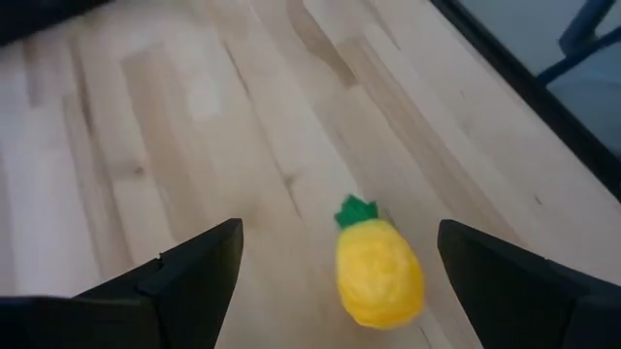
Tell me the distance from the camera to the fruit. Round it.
16cm
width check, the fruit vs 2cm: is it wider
yep
